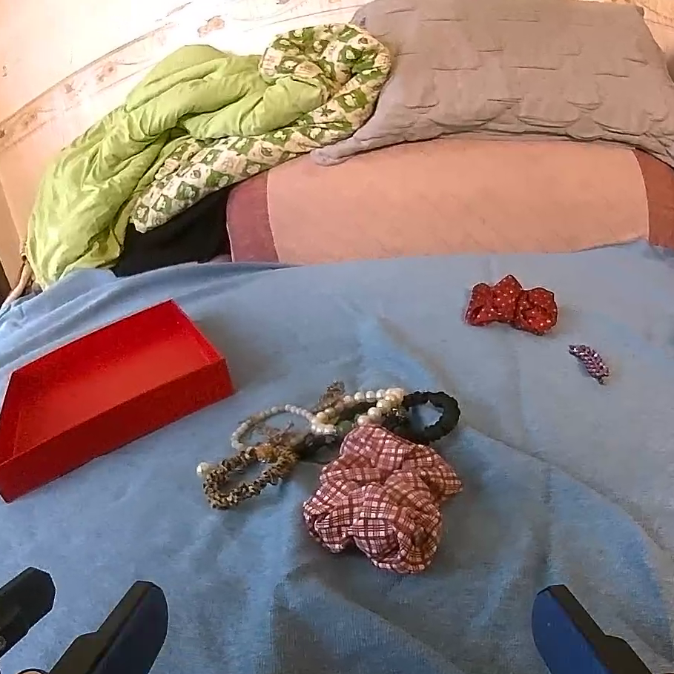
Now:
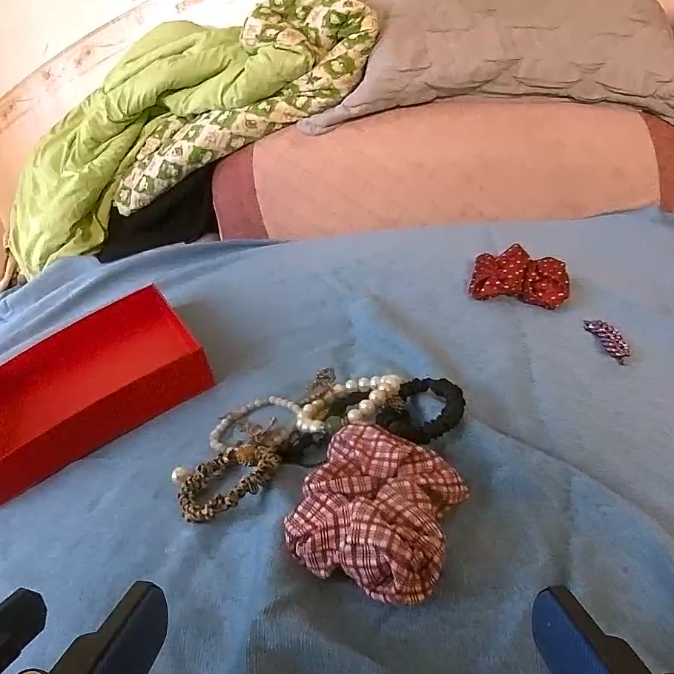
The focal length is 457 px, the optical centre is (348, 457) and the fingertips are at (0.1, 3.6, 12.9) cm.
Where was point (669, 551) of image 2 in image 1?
[639, 538]
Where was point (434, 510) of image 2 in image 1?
[433, 498]
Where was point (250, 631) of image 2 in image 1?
[274, 594]
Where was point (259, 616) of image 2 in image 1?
[283, 580]
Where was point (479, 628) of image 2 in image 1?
[471, 595]
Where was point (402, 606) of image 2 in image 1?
[406, 574]
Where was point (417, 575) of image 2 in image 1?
[418, 548]
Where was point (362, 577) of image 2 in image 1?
[371, 548]
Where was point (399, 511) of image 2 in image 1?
[404, 494]
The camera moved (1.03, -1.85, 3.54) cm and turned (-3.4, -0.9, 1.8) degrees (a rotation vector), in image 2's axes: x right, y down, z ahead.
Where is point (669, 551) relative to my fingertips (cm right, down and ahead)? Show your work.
In image 1: (639, 538)
Lens distortion: too large to triangulate
Estimated depth ≈ 16.7 cm
Right of the camera ≈ 14.6 cm
Down from the camera ≈ 4.3 cm
From the fingertips = (right, down, depth) − fingertips = (14.6, 4.3, 16.7) − (0.1, 3.6, 12.9) = (14.5, 0.7, 3.8) cm
Would the fingertips close on that exact spot? no
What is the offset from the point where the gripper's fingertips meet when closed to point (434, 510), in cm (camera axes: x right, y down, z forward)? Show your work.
In image 1: (433, 498)
Lens distortion: small
Corrected for the turn = (433, 498) rotated by (3.4, 0.9, -1.8) degrees = (441, 468)
Shift in y = 468 − 510 = -42 px
Pixels from centre = 468 − 457 = 11 px
Depth = (focal length × move down − pixels from centre × move ahead) ÷ shift = (457 × (-1.85) − 11 × 3.54) ÷ (-42) = (-845.45 − 38.94) ÷ (-42) = -884.39 ÷ (-42) = 21.1 cm
Right of the camera = (x − centre x) × depth ÷ focal length = (434 − 348) × 21.1 ÷ 457 = 4.0 cm
Down from the camera = (y − centre y) × depth ÷ focal length = (510 − 457) × 21.1 ÷ 457 = 2.4 cm
From the fingertips = (right, down, depth) − fingertips = (4.0, 2.4, 21.1) − (0.1, 3.6, 12.9) = (3.9, -1.2, 8.2) cm
Would the fingertips close on that exact spot? no
